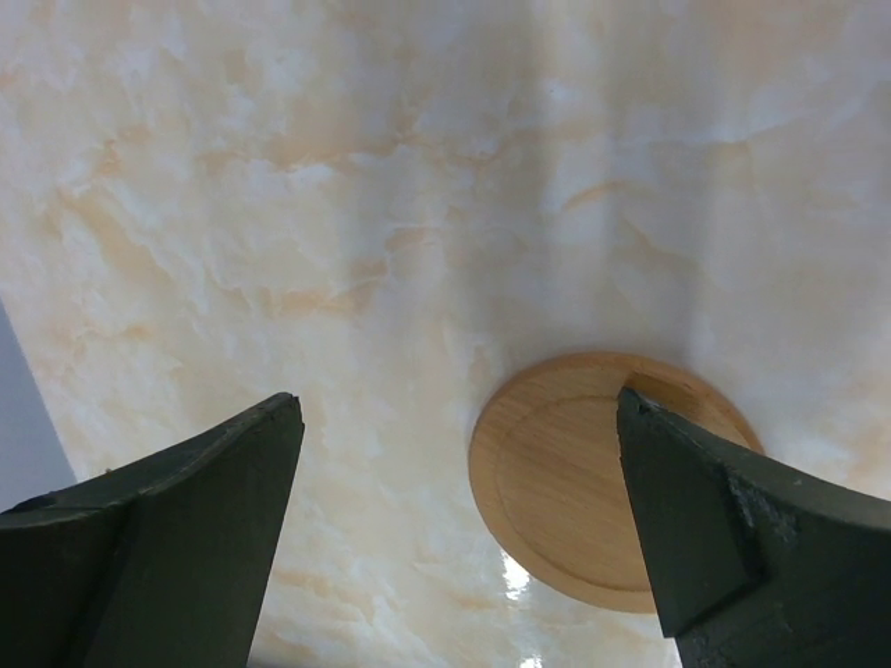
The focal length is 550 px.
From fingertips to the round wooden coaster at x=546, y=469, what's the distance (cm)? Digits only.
4.3
